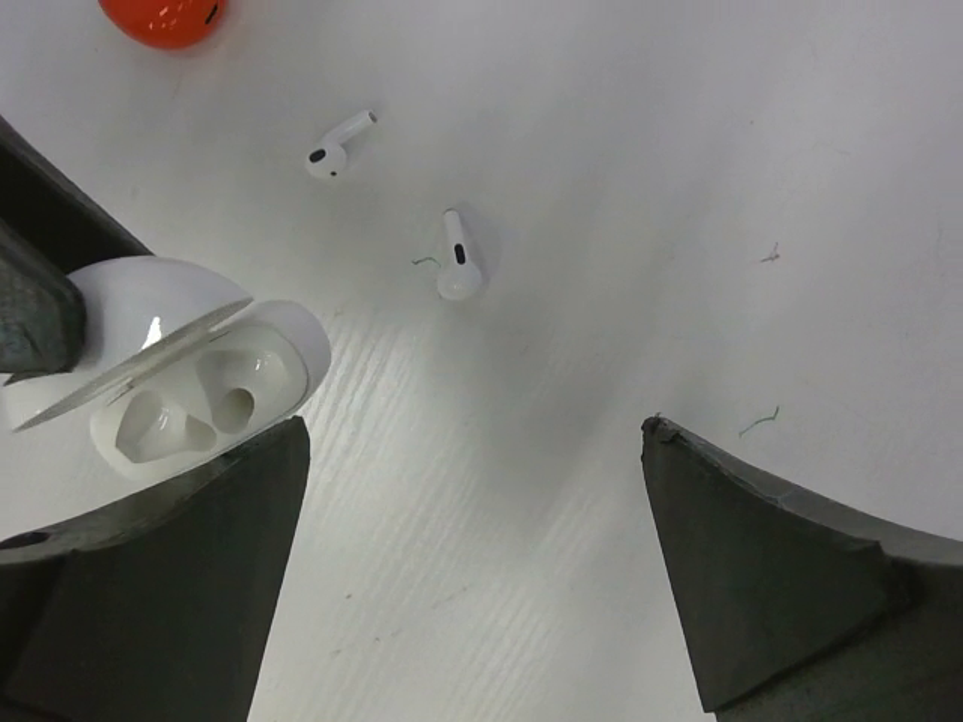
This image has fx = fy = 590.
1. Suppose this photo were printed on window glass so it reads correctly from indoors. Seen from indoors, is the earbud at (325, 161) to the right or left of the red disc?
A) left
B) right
B
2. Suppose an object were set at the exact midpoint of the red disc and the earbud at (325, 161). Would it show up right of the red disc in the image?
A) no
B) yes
B
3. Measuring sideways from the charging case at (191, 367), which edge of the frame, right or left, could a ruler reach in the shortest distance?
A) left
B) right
A
